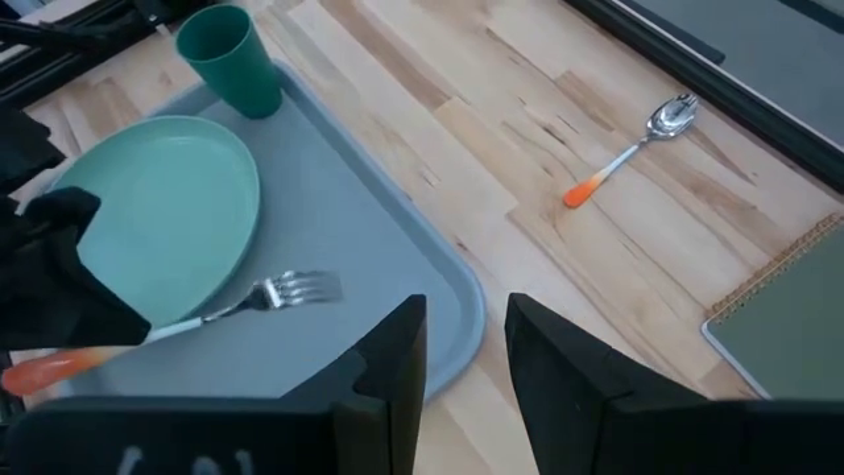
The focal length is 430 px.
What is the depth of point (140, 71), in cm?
56.7
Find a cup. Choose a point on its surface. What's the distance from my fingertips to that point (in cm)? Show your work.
Where the fingertips would meet: pixel (469, 314), depth ≈ 10.9 cm
Cup: pixel (218, 41), depth ≈ 45.8 cm
Forward = object depth − fingertip depth = 45.8 − 10.9 = 34.9 cm
Right of the fingertips ≈ -23.7 cm
Down from the fingertips ≈ -23.4 cm
Total distance = √(forward² + right² + down²) = √(34.9² + (-23.7)² + (-23.4)²) = 48.2 cm
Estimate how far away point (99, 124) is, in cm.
53.8
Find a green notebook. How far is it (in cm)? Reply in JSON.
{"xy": [774, 325], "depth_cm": 34.8}
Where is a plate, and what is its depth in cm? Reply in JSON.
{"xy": [168, 172], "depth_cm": 48.6}
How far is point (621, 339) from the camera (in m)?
0.365
